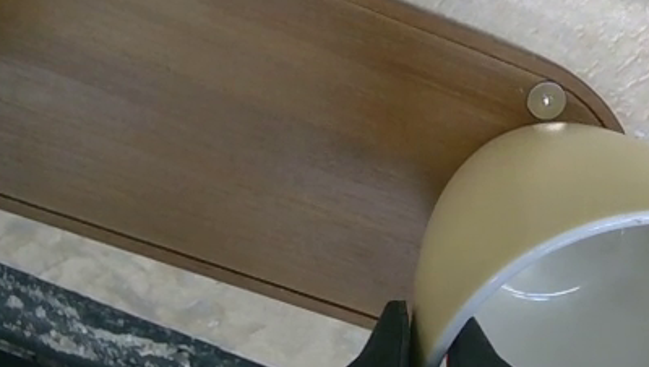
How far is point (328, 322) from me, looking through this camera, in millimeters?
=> 264 mm
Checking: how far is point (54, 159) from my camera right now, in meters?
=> 0.226 m
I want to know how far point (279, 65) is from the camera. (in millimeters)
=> 208 mm
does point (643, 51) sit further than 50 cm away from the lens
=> no
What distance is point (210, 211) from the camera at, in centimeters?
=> 22.7 cm
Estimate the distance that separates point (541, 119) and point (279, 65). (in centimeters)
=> 7.8 cm
